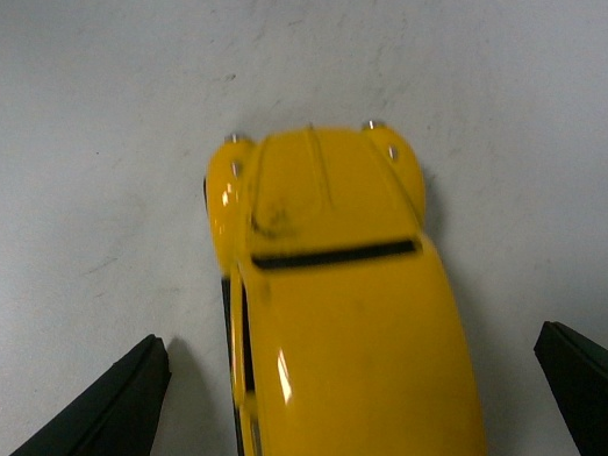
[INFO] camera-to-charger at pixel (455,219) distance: Not in view
[INFO] point (514,279) vs the yellow beetle toy at pixel (342,314) depth delta: 0.037 meters
